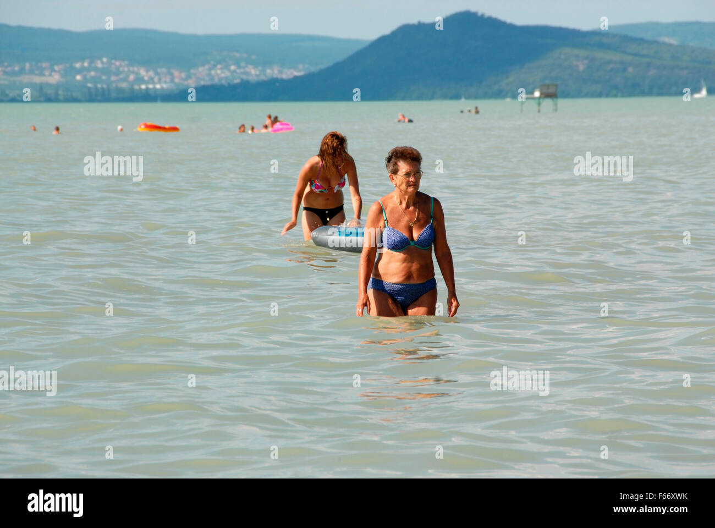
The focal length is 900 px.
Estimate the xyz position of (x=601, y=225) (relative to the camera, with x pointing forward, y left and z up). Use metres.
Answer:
(14.02, -3.78, 0.59)

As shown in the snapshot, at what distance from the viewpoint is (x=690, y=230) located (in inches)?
523

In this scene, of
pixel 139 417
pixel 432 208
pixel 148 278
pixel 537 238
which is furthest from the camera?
pixel 537 238

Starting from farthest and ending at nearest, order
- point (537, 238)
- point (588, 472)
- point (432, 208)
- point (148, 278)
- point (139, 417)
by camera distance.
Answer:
point (537, 238) → point (148, 278) → point (432, 208) → point (139, 417) → point (588, 472)

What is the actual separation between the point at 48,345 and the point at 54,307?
4.79ft

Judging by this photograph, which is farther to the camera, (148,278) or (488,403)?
(148,278)

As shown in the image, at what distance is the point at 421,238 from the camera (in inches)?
285

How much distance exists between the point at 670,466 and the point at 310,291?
5226mm

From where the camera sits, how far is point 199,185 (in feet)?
70.4

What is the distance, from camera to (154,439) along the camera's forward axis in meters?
5.24

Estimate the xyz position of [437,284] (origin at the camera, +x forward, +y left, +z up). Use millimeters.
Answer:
(9953, -880, -221)

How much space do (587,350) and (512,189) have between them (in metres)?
13.2

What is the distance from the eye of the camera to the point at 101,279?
10008 mm

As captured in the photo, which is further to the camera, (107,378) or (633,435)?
(107,378)

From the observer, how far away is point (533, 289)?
9.52 meters

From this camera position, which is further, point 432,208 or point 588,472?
point 432,208

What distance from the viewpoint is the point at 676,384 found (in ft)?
20.2

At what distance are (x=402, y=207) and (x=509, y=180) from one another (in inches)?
601

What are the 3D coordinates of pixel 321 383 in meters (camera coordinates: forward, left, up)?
(6.28, 0.25, -0.83)

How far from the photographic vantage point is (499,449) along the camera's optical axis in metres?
5.03

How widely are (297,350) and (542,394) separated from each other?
6.83ft

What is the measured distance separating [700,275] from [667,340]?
309 cm

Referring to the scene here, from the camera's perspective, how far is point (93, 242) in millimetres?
12531
